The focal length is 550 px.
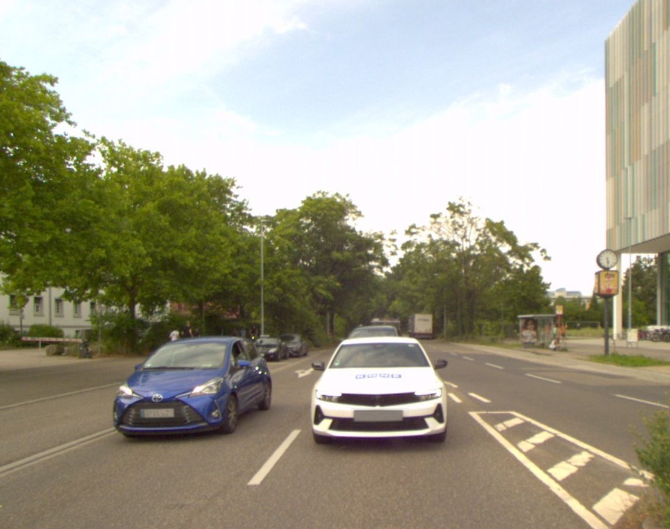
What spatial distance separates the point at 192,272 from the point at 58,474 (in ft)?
73.7

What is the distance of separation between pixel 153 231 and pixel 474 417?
25308mm

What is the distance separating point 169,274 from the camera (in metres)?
28.4

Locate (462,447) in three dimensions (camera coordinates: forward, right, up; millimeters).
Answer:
(7231, 1782, -2525)

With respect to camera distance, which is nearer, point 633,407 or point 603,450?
point 603,450

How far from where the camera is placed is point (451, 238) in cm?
6572

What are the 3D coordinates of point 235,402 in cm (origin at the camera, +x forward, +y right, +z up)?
(879, -155, -222)

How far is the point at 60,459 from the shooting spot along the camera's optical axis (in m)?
7.79

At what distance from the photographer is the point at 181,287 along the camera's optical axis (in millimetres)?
29081

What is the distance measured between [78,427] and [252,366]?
3.27 meters

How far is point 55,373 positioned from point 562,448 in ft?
61.2

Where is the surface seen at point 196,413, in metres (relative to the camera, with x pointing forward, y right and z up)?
(7.72, -1.92, -2.11)

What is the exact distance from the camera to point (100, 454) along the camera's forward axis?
7895 mm

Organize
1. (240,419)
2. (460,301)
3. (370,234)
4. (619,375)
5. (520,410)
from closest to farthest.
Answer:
(240,419)
(520,410)
(619,375)
(370,234)
(460,301)

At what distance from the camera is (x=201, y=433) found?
7.61 meters

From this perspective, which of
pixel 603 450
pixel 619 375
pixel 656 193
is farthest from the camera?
pixel 656 193

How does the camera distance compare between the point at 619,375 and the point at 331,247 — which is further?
the point at 331,247

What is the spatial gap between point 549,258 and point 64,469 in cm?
5703

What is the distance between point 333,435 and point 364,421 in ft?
1.67

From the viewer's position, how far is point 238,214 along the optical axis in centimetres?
4859

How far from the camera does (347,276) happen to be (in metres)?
61.6

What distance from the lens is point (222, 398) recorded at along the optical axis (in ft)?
26.8

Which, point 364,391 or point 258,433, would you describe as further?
point 258,433
